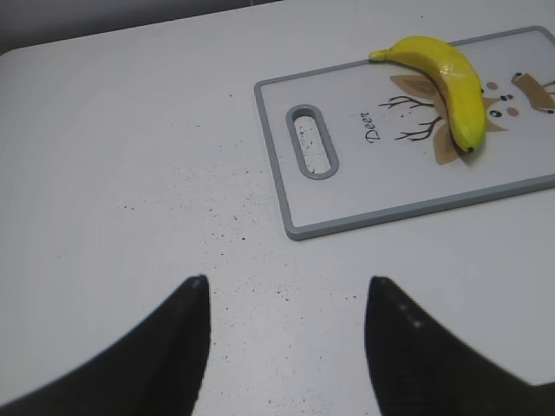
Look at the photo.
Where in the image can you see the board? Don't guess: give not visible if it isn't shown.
(363, 212)
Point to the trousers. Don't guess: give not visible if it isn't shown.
not visible
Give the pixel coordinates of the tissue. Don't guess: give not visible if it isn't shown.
not visible
